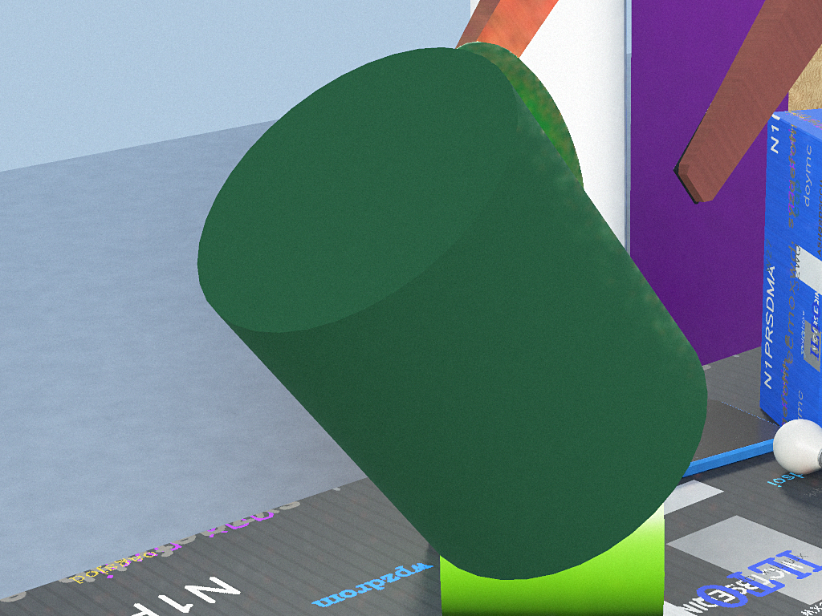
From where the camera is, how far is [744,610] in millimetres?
930

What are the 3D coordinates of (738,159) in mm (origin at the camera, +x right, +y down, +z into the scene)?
(67, -30, 399)

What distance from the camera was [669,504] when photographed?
105.3 cm

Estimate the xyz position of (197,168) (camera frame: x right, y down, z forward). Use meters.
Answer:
(-0.626, -0.410, 5.708)

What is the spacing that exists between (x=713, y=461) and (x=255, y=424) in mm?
2637

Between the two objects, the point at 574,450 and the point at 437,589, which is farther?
the point at 437,589

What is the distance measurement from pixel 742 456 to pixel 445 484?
0.74 m

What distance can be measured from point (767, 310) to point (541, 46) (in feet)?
1.56

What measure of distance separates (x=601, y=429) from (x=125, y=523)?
9.653 feet

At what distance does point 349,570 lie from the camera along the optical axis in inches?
38.79

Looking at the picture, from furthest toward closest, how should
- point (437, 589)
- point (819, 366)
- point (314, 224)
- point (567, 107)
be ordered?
point (819, 366) > point (437, 589) > point (567, 107) > point (314, 224)

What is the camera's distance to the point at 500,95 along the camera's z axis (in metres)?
0.37

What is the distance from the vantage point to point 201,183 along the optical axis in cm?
552.8

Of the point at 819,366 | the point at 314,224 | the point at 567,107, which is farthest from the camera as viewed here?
the point at 819,366

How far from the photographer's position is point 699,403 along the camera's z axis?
41.0 centimetres

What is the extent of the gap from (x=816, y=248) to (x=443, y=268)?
76.1 cm

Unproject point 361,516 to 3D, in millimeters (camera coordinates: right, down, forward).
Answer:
(-27, 112, 1049)

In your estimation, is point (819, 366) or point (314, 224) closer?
point (314, 224)

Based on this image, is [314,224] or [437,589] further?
[437,589]

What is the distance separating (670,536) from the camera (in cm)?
101.4

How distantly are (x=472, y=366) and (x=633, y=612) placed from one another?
400mm

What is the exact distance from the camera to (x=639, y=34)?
134.45 inches

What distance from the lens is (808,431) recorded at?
1.07m
